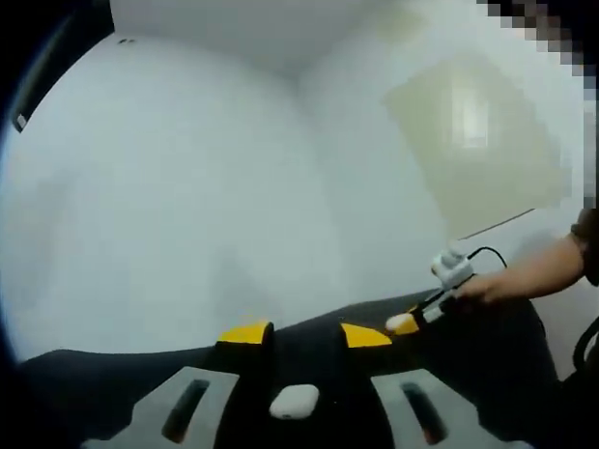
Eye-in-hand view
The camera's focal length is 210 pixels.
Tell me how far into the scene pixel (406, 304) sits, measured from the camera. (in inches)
Approximately 21 in.
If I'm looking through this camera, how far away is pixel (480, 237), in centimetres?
The depth is 50 cm.
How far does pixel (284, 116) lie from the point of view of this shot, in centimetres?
Pixel (284, 116) sits about 107 cm away.
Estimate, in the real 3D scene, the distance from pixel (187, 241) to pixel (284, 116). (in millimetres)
I get 887 mm.
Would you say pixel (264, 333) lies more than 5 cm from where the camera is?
yes
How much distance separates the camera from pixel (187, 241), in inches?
Around 21 in.
